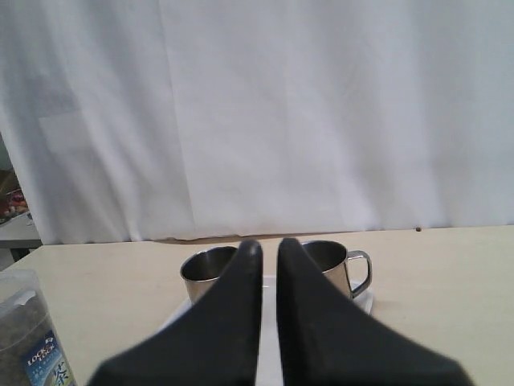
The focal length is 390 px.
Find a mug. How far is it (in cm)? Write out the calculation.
Position in the image: (331, 256)
Edge pixels: (321, 240), (367, 286)
Apparent span = √((367 - 321)² + (286 - 240)²) = 65 px
Real span ≈ 7.8 cm
Distance = focal length × real span / apparent span = 390 × 7.8 / 65 = 46.8 cm
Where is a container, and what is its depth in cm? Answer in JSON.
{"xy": [33, 359], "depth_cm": 36.0}
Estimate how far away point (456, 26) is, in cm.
55.0
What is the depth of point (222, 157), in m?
0.710
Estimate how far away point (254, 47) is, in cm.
63.4
